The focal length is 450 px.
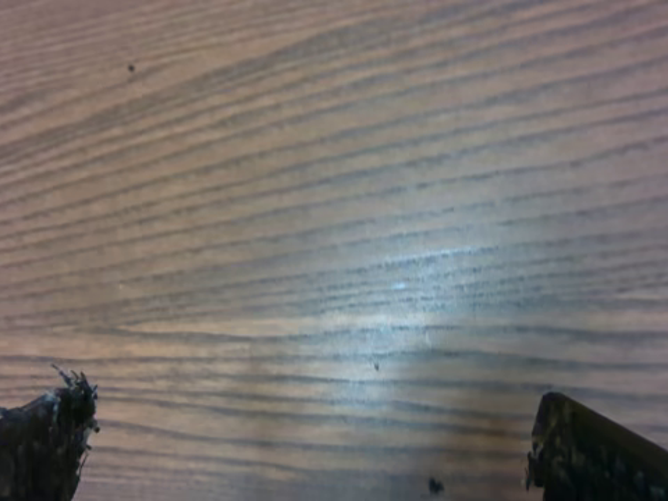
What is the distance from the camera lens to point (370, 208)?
0.169 meters

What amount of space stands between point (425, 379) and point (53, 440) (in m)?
0.109

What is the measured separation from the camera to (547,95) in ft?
0.542

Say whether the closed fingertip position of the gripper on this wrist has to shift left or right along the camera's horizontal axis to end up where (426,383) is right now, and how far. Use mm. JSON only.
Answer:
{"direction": "right", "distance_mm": 35}

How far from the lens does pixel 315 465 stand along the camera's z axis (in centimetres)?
15.2

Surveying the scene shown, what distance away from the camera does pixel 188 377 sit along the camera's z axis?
0.168 metres

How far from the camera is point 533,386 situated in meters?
0.145

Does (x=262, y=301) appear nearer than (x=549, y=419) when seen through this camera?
No

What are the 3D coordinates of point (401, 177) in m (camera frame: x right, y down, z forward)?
(0.025, -0.027, 0.169)

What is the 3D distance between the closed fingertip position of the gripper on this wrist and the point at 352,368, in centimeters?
6.3

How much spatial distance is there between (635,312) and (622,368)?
1.8 cm

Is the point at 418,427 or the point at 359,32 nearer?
the point at 418,427

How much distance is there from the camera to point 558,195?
15.7cm

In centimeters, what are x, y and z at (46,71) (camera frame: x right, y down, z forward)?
(-14.5, -9.0, 22.0)

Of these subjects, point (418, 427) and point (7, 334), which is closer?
point (418, 427)

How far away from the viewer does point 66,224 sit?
19.6 cm

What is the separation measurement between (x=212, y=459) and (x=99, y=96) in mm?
170

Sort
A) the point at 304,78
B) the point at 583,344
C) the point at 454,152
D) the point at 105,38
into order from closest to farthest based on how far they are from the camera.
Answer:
the point at 583,344 < the point at 454,152 < the point at 304,78 < the point at 105,38

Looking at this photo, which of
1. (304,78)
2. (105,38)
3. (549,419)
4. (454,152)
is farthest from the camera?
(105,38)

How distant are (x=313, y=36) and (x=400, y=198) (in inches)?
3.26

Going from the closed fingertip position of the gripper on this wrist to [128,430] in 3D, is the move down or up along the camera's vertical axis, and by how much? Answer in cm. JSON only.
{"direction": "down", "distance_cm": 3.4}

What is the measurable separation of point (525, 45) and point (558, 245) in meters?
0.078

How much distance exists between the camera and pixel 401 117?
175mm

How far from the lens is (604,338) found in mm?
144

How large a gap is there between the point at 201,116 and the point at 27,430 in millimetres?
151

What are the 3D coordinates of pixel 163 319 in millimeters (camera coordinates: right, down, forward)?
(-67, 27, 176)

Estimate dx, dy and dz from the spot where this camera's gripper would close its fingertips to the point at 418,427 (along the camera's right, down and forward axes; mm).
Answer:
(31, 24, 54)
